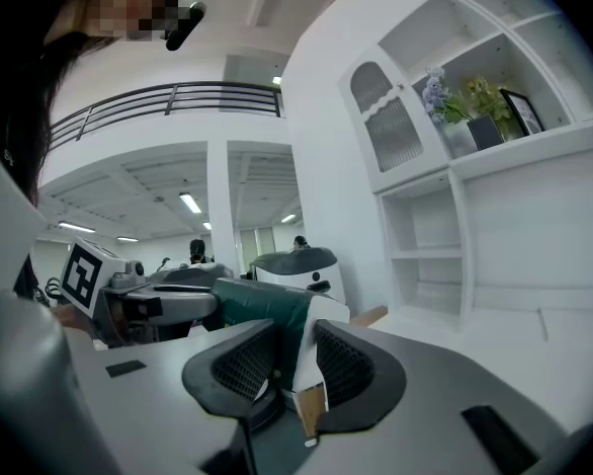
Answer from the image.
What's the spatial distance between pixel (181, 170) and pixel (169, 302) (cm)? -> 296 cm
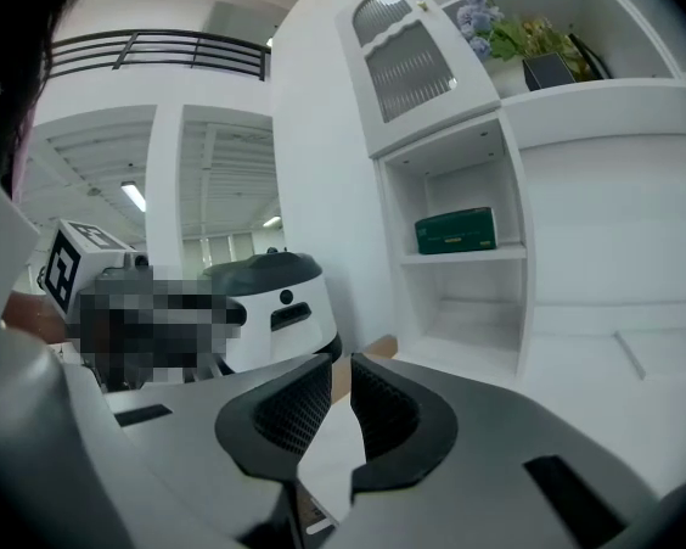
What's the spatial distance between pixel (209, 133) and pixel (384, 274) (cm)? -> 216 cm
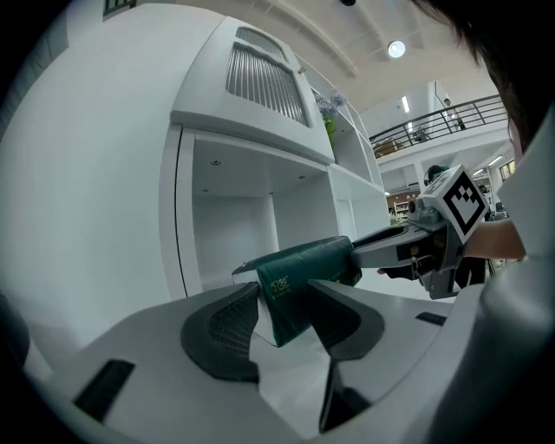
What's the spatial distance between pixel (291, 278) and pixel (333, 210) (cm)? -> 21 cm
